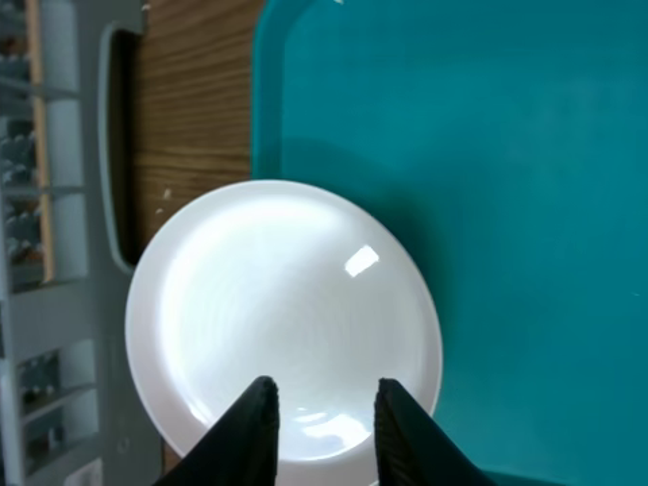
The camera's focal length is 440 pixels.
- Lining up with the rack @ x=4, y=203 — what's the left/right and up/down move for the gripper (cm)? No need to be exact. Digits only. Count right and up as positive.
= [-16, 0]
- Q: lateral offset of the teal tray @ x=570, y=203 from the end effector's fingertips. Use cm. No need to be exact. Digits only. Positive means right.
= 13
- What's the along-axis gap between the gripper tips and the rack @ x=4, y=203 (cm)? No need to be exact. Digits only.
= 13
- Would the teal tray @ x=570, y=203 remain out ahead of the end effector after it moves 20cm forward? (Y/N)
= N.
